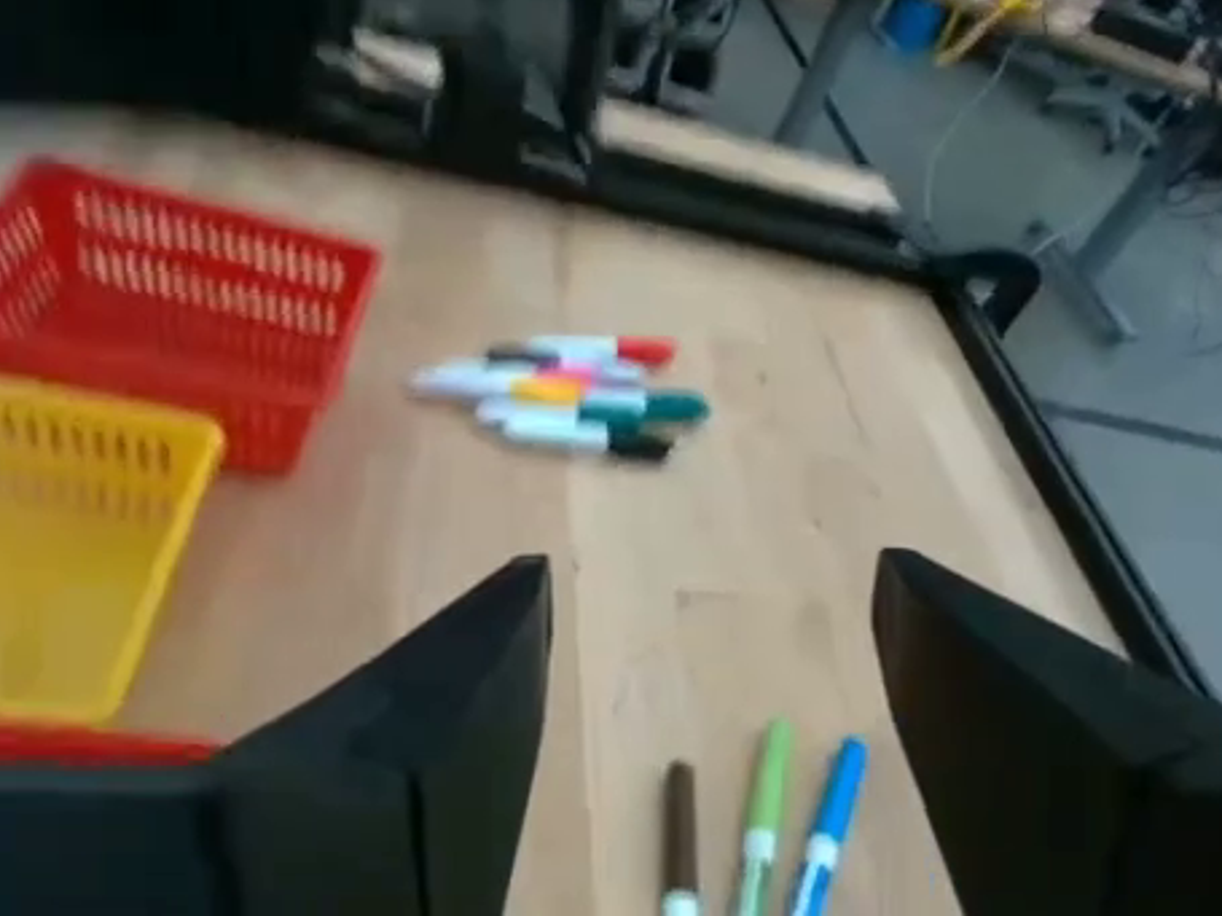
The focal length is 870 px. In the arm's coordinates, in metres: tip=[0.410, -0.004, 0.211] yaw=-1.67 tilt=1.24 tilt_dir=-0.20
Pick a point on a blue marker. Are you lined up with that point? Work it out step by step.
Blue marker: pixel (836, 812)
Spot straight below the gripper: below the picture
Error right in the picture ≈ 0.132 m
Error up in the picture ≈ 0.084 m
Picture right, in the arm's axes = (cos(yaw), sin(yaw)) = (cos(-1.67), sin(-1.67)) = (-0.099, -0.995)
Picture up, in the arm's axes = (-sin(yaw), cos(yaw)) = (0.995, -0.099)
Move = error right × picture right + error up × picture up = 0.132 × (-0.099, -0.995) + 0.084 × (0.995, -0.099) = (0.071, -0.140) m
Goal = tip + move = (0.410, -0.004) + (0.071, -0.140) = (0.481, -0.144) m
Distance to move = √(0.071² + (-0.140)²) = 0.157 m
Lined up (within 0.02 m)? 0.157 ≥ 0.02, so no
